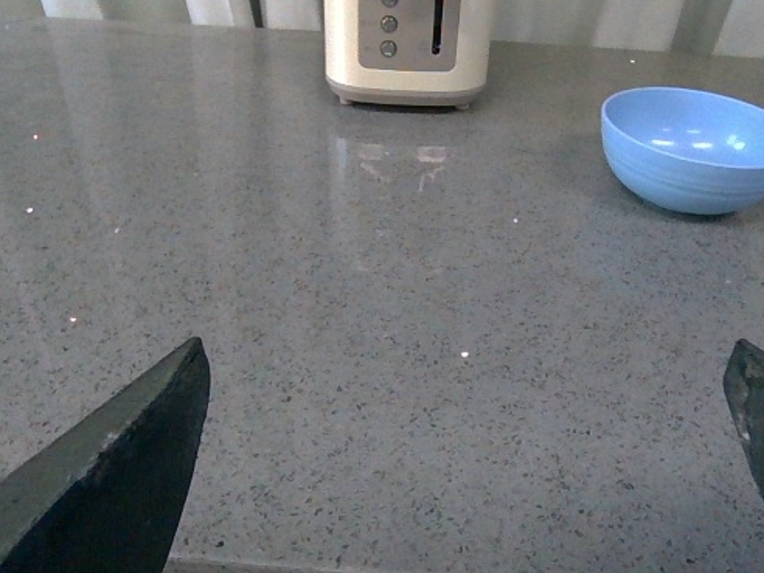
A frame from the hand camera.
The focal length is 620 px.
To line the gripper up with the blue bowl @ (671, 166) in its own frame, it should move 159 mm to the right and 89 mm down.
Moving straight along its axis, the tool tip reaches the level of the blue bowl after 277 mm.
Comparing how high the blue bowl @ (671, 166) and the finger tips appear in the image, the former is higher.
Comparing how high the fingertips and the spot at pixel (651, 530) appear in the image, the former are higher.
